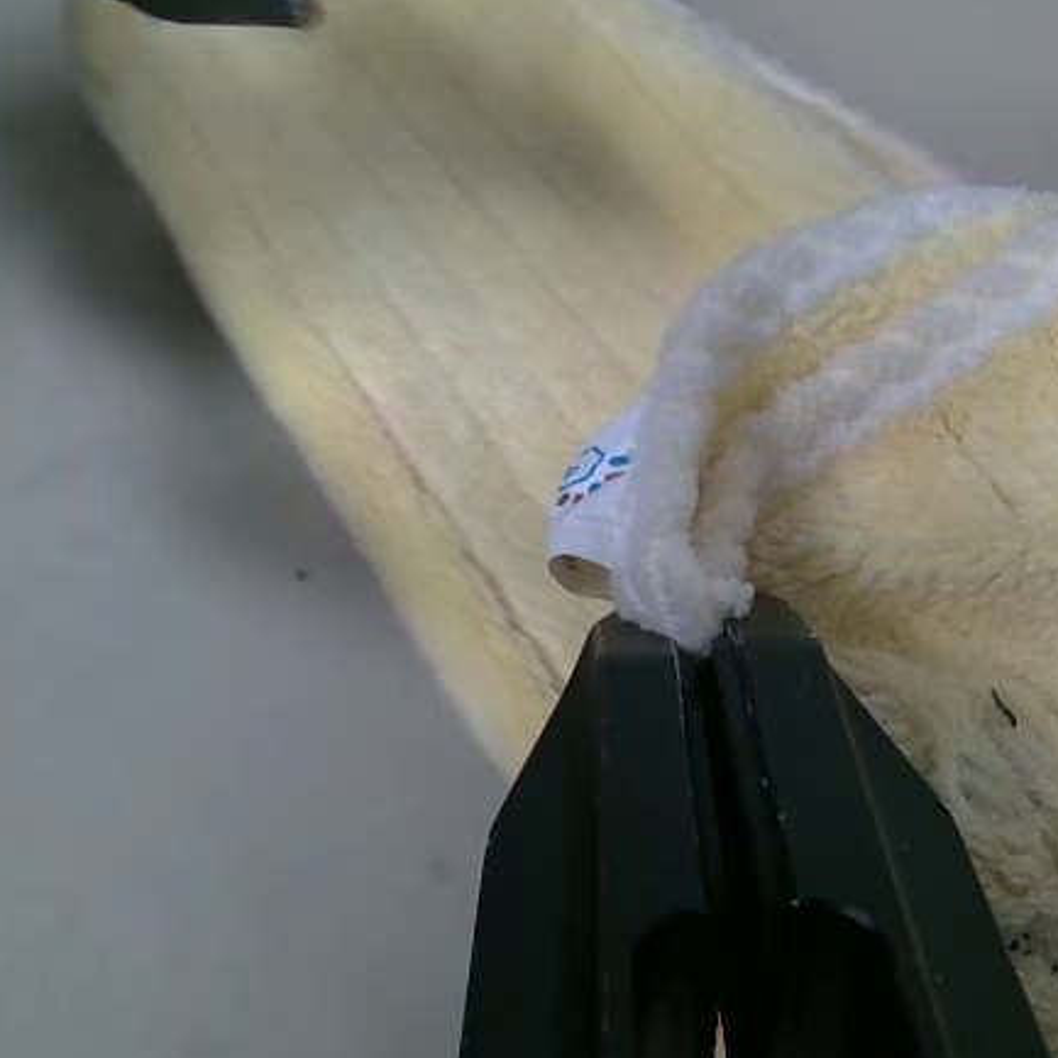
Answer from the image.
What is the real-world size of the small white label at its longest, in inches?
0.6

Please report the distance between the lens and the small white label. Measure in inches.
3.6

